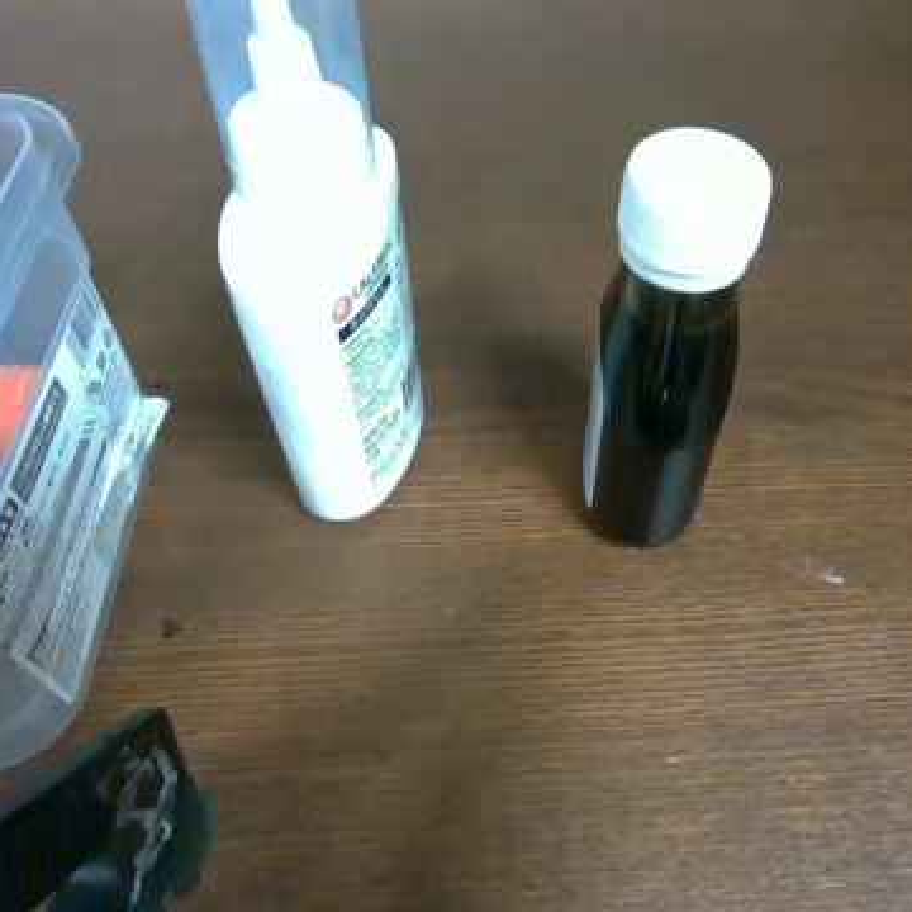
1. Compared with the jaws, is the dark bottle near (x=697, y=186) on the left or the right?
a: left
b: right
b
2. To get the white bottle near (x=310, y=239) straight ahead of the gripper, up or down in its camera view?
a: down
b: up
b
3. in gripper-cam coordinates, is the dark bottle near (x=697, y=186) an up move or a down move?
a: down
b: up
b
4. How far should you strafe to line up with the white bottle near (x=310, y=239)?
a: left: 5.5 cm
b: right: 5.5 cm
a
